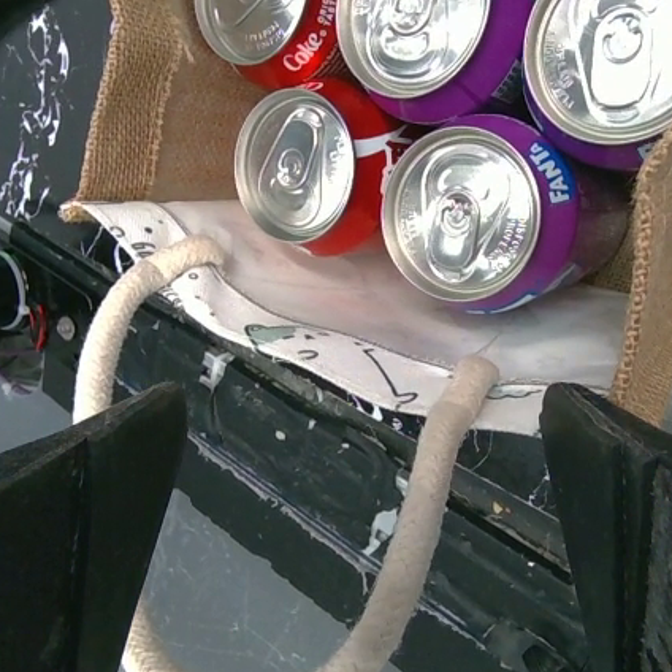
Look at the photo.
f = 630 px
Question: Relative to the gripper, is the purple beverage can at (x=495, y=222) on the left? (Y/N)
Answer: N.

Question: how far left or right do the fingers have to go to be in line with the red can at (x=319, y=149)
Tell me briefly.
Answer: Roughly 0.7 in to the left for the red can at (x=319, y=149).

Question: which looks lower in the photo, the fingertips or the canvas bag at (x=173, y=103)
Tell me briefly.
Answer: The fingertips are lower in the photo.

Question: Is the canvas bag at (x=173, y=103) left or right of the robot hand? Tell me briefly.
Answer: Easy: left.

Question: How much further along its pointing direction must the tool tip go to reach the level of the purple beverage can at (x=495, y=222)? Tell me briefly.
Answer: Approximately 2.4 in.

